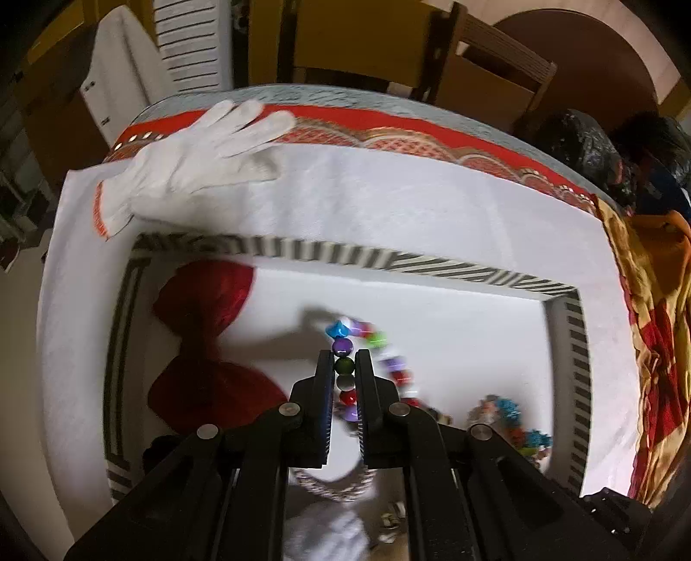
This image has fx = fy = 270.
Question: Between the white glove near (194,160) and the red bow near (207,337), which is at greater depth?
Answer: The white glove.

